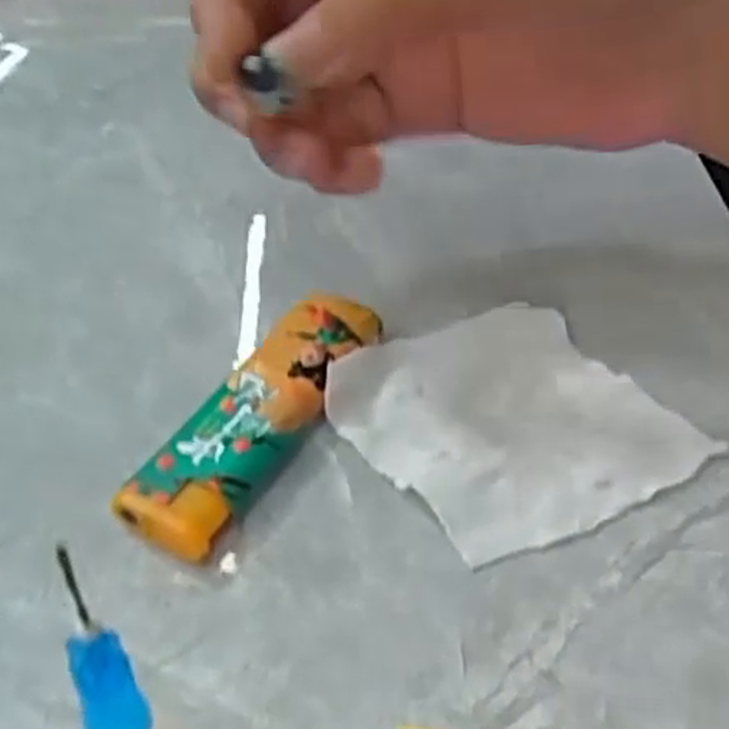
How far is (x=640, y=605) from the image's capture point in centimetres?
19.6

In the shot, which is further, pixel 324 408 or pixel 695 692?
pixel 324 408

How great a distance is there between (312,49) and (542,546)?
0.11 metres

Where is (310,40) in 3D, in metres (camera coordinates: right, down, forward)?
(-0.011, -0.067, 0.199)

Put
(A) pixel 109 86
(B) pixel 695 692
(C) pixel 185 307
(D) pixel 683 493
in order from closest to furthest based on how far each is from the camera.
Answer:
(B) pixel 695 692 → (D) pixel 683 493 → (C) pixel 185 307 → (A) pixel 109 86

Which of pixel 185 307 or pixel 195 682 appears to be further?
pixel 185 307

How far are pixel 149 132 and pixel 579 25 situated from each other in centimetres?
17.3

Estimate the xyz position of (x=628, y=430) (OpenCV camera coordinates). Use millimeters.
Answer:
(61, 15, 227)

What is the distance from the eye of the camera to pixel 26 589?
19.6 centimetres

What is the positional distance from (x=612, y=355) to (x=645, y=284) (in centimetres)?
3.2

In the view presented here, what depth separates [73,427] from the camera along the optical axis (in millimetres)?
227

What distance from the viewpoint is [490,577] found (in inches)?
7.86

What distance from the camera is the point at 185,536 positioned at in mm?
198

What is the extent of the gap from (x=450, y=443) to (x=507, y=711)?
61mm

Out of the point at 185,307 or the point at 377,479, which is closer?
the point at 377,479

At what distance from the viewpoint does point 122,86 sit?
0.35 m

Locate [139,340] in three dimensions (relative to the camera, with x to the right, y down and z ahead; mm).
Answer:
(-57, -6, 250)

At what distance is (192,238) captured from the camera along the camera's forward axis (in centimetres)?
28.0

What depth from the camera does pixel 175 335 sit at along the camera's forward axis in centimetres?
24.9

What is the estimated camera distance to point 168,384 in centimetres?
23.7

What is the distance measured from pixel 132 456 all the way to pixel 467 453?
0.246ft

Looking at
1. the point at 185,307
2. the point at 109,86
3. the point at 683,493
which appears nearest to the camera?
the point at 683,493

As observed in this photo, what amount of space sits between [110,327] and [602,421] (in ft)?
0.41
